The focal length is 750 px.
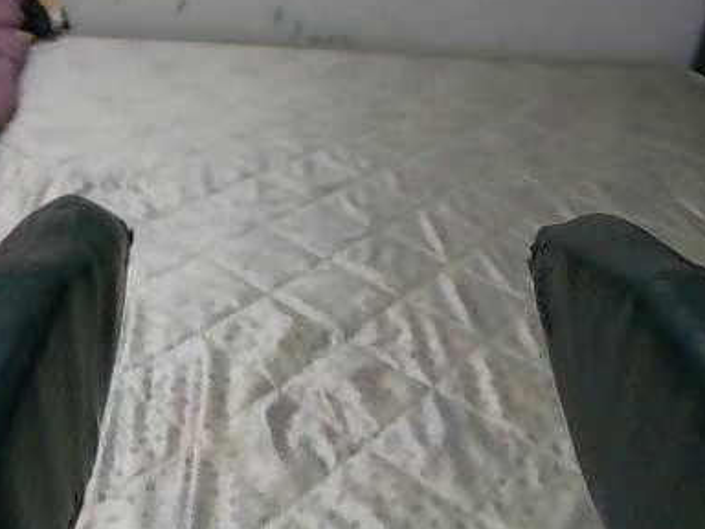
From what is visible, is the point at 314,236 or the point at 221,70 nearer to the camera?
the point at 314,236

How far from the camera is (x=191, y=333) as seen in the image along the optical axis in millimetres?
695

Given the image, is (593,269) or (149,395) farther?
(149,395)

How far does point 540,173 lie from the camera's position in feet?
3.532

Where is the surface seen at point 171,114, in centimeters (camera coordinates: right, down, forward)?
(-27.3, -22.4, 108.8)

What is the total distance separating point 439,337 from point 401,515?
21.6 cm

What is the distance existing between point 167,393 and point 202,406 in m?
0.033

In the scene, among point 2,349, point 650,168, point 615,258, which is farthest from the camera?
point 650,168

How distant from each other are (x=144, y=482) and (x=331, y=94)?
81.8 cm

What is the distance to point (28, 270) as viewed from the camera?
0.071m

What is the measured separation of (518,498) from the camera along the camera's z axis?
0.595 m

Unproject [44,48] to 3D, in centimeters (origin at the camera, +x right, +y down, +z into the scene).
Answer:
(-54.9, -38.3, 125.9)

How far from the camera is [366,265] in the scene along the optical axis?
825mm

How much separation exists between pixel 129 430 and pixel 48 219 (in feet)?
1.789

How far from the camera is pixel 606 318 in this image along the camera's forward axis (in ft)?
0.285

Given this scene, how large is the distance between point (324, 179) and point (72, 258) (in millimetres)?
910

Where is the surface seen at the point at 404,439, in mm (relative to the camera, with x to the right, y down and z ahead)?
(40, 141, 627)

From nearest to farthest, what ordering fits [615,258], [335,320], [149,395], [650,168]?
[615,258] → [149,395] → [335,320] → [650,168]

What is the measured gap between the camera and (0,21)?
3.893ft

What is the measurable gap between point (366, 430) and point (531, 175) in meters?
0.562

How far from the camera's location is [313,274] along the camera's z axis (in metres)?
0.799

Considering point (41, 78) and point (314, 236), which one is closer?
point (314, 236)

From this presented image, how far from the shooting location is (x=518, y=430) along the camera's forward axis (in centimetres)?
65.4
